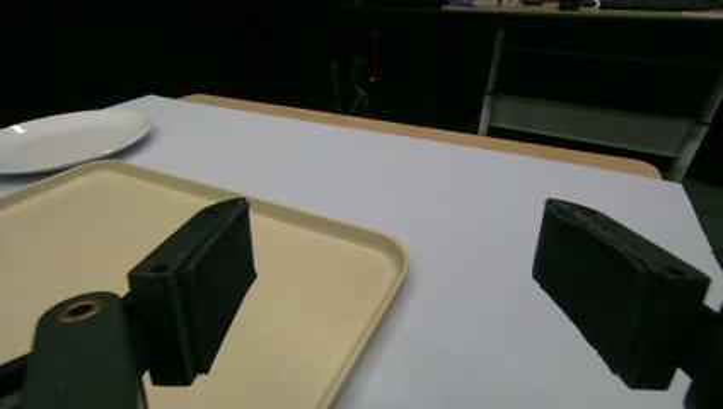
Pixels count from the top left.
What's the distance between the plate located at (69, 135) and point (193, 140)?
Around 0.181 meters
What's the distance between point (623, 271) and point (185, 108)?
Around 0.642 meters
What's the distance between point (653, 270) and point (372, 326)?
Around 0.164 meters
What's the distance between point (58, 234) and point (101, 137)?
Around 0.241 meters
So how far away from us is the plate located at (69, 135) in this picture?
Around 0.501 meters
